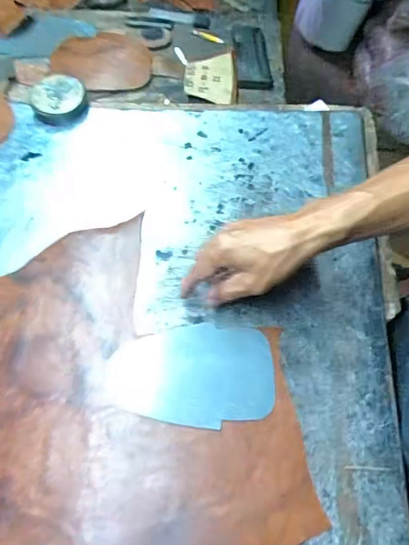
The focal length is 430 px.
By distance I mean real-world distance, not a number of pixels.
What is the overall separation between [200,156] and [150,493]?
1.330 ft

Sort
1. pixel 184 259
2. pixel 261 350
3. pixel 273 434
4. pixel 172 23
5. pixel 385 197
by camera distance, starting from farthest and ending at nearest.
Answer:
1. pixel 172 23
2. pixel 184 259
3. pixel 261 350
4. pixel 273 434
5. pixel 385 197

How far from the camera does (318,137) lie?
0.576 meters

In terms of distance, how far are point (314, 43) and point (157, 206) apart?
207.3cm

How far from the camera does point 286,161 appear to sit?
22.17 inches

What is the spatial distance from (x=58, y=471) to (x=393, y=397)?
323 mm

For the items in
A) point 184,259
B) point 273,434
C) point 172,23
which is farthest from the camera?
point 172,23

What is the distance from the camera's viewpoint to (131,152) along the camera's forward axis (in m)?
0.579

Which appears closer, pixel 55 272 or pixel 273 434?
pixel 273 434

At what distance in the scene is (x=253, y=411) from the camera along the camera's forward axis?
416 mm

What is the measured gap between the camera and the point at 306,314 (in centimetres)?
46.8

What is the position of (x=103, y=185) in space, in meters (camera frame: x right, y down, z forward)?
(-0.130, -0.111, 0.549)

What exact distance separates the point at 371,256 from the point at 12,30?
0.705 m

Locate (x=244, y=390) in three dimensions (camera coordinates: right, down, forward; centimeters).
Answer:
(4.0, 11.7, 42.7)

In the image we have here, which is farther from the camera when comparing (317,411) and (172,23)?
(172,23)

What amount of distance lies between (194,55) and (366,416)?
0.601 m

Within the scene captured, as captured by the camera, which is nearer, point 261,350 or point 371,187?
point 371,187

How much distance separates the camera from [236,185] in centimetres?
55.1

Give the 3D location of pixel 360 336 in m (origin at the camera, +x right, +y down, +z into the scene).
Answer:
(0.163, 0.068, 0.451)

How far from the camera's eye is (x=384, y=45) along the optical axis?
1806 mm

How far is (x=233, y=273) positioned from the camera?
408mm

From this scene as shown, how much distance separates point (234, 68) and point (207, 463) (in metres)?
0.570

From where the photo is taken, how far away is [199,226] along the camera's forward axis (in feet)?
1.713
